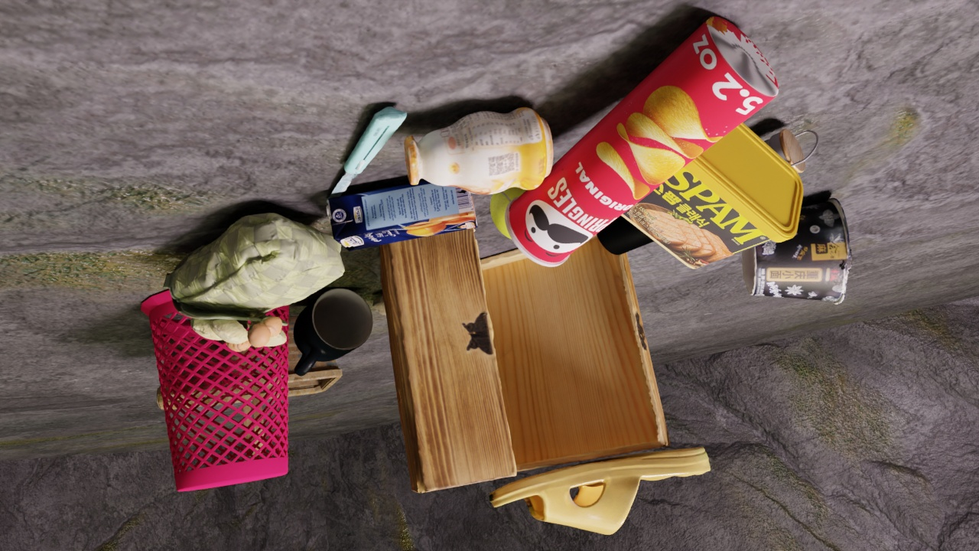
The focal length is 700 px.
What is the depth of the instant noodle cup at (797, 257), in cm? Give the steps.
Edges: (742, 253), (851, 253)
Actual span parallel to the image plane: about 14.2 cm
Apparent span = 851 - 742 = 109 px
Distance = focal length * actual span / apparent span = 700 * 14.2 / 109 = 91.2 cm
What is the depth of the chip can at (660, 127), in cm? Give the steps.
Edges: (527, 256), (755, 44)
Actual span parallel to the image plane: about 23.4 cm
Apparent span = sqrt((755 - 527)^2 + (256 - 44)^2) = 311 px
Distance = focal length * actual span / apparent span = 700 * 23.4 / 311 = 52.7 cm
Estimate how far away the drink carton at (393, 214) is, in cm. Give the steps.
Edges: (330, 222), (471, 196)
Actual span parallel to the image plane: about 13.3 cm
Apparent span = sqrt((471 - 330)^2 + (222 - 196)^2) = 143 px
Distance = focal length * actual span / apparent span = 700 * 13.3 / 143 = 65.1 cm
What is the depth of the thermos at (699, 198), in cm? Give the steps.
Edges: (616, 254), (785, 127)
Actual span parallel to the image plane: about 21.1 cm
Apparent span = sqrt((785 - 616)^2 + (254 - 127)^2) = 211 px
Distance = focal length * actual span / apparent span = 700 * 21.1 / 211 = 70.0 cm
